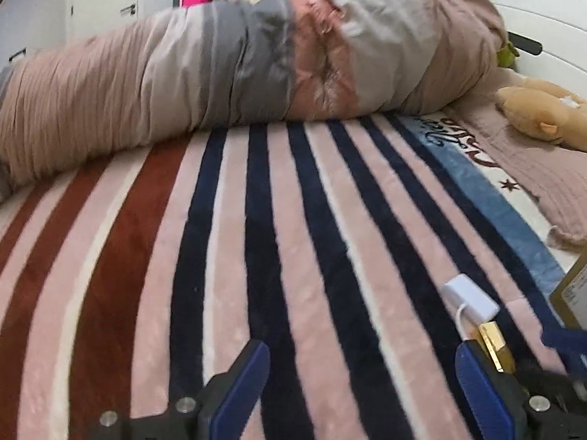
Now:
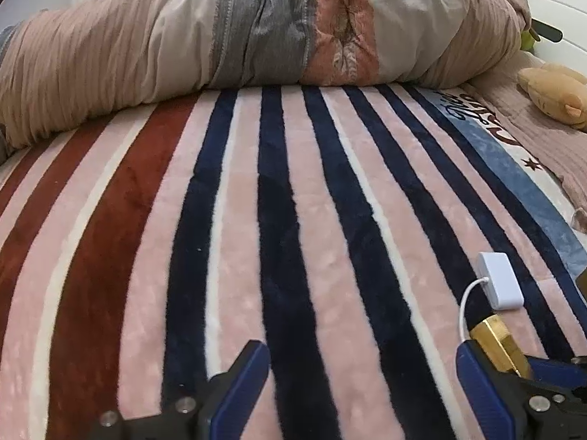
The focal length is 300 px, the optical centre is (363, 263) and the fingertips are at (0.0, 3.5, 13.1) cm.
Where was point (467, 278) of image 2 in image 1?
[432, 305]
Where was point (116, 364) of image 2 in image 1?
[128, 389]
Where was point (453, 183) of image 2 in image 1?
[426, 213]
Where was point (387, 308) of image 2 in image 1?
[357, 335]
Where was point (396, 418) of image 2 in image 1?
[364, 431]
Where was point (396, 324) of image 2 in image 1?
[364, 350]
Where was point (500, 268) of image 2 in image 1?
[470, 292]
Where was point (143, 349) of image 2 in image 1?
[151, 375]
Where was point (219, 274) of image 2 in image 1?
[213, 309]
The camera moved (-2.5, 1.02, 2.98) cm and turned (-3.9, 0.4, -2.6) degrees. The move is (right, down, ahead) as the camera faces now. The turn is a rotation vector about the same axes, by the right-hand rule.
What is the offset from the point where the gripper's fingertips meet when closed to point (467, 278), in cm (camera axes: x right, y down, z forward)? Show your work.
Match in image 1: (432, 305)
Lens distortion: small
With the camera's turn undone = (432, 305) rotated by (3.9, -0.4, 2.6) degrees = (428, 287)
Parallax in x = 428 - 467 = -39 px
Pixels from centre = 428 - 363 = 65 px
Depth = (focal length · move right - pixels from centre · move ahead) / parallax = (300 · (-2.5) - 65 · 2.98) / (-39) = (-750 - 193.7) / (-39) = -943.7 / (-39) = 24.2 cm
Right of the camera ≈ 8.8 cm
Down from the camera ≈ 1.3 cm
From the fingertips = (right, down, depth) - fingertips = (8.8, 1.3, 24.2) - (0.0, 3.5, 13.1) = (8.8, -2.2, 11.1) cm
If I closed now, would that point be between the fingertips? no
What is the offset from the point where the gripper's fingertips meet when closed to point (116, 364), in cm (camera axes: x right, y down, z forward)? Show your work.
Match in image 1: (128, 389)
Lens distortion: too large to triangulate
Depth ≈ 13.4 cm
Right of the camera ≈ -15.7 cm
Down from the camera ≈ 6.4 cm
From the fingertips = (right, down, depth) - fingertips = (-15.7, 6.4, 13.4) - (0.0, 3.5, 13.1) = (-15.7, 2.9, 0.3) cm
If I closed now, would that point be between the fingertips? no
